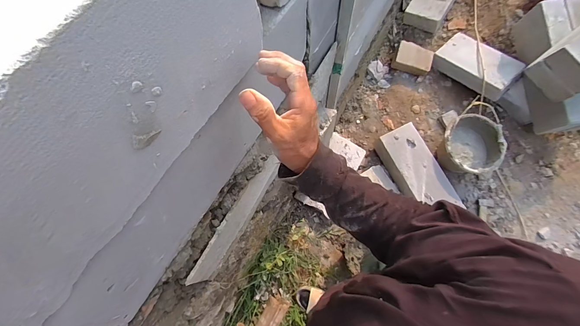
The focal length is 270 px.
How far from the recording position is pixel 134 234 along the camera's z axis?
0.35 m

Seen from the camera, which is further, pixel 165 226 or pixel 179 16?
pixel 165 226

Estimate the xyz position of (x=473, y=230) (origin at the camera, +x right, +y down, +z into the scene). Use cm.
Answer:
(18.0, 6.6, 26.8)

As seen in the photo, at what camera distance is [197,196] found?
1.530 ft

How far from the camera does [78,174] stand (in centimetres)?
22.4

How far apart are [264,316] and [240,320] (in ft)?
0.38

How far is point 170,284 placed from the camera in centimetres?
53.5

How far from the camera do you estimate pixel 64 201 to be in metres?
0.22

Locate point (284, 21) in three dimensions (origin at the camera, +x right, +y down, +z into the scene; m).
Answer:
(-0.009, -0.226, 0.438)

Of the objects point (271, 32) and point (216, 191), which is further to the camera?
point (216, 191)

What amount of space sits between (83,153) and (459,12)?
6.645 ft

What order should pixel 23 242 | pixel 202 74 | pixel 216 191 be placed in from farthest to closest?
pixel 216 191
pixel 202 74
pixel 23 242

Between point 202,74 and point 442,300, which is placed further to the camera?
point 202,74

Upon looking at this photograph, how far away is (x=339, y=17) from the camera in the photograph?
67.0 cm

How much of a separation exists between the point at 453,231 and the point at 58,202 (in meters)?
0.36

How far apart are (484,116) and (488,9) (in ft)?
2.54

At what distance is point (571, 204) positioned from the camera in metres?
1.37

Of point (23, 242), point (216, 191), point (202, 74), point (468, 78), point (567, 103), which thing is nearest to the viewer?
point (23, 242)

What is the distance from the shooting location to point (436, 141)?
1.45 metres

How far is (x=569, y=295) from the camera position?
16.6 cm

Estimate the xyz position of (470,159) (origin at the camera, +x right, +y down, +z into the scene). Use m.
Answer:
(0.859, -0.015, 1.301)

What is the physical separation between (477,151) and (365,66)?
70.0cm

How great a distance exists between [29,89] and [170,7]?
11.8 centimetres
